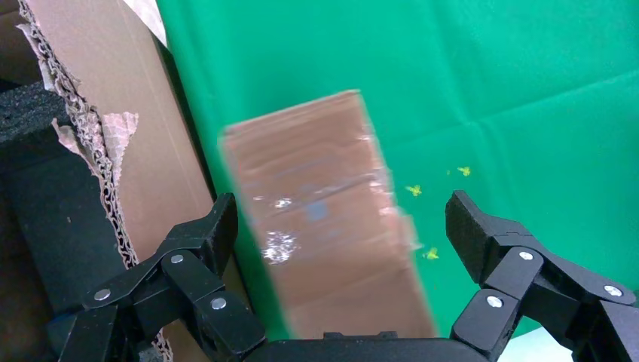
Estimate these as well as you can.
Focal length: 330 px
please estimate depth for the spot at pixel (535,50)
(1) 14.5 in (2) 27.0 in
(1) 14.5 in
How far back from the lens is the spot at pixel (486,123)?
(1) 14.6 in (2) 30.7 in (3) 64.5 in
(1) 14.6 in
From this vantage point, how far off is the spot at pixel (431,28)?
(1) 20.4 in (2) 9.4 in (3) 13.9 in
(3) 13.9 in
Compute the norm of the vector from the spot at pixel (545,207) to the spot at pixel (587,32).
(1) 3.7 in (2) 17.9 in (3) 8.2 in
(3) 8.2 in
